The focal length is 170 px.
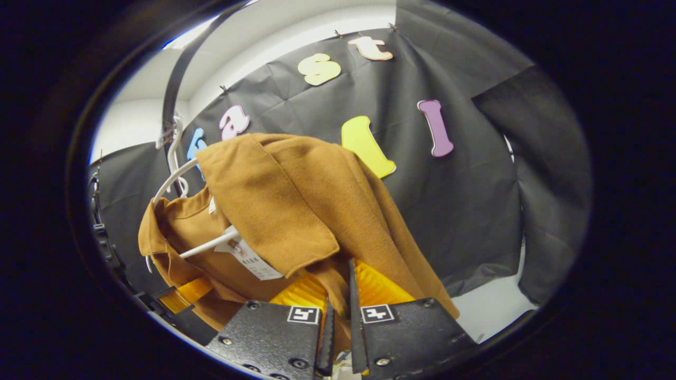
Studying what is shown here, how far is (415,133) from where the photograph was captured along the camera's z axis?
66.7cm

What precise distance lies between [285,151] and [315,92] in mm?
758

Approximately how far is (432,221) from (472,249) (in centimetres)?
43.5

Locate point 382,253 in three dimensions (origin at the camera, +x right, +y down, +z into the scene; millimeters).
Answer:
(34, 54, 125)

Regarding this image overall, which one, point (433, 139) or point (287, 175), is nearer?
point (287, 175)

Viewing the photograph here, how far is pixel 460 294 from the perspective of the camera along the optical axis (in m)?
0.70

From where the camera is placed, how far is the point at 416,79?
0.61 m

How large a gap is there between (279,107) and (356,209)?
80.5 cm

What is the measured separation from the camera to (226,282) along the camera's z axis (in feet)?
0.50

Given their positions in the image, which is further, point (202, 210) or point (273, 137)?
point (202, 210)

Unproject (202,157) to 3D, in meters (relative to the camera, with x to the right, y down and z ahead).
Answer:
(-0.128, -0.039, 0.117)

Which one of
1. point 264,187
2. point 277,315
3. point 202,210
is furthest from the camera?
point 202,210

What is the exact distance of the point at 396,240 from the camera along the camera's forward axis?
159mm

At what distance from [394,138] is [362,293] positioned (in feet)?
2.39

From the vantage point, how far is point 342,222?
5.00 inches

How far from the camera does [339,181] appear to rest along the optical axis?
132 millimetres

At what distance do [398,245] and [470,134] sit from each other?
2.875ft

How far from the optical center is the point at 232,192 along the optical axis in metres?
0.11

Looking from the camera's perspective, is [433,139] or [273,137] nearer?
[273,137]

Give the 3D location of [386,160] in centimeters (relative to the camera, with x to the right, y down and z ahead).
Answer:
(20.5, -16.5, 69.5)

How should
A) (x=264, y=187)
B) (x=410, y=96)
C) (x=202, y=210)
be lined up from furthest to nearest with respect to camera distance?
(x=410, y=96), (x=202, y=210), (x=264, y=187)

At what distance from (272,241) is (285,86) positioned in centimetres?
90.6

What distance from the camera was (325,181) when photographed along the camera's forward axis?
131 mm
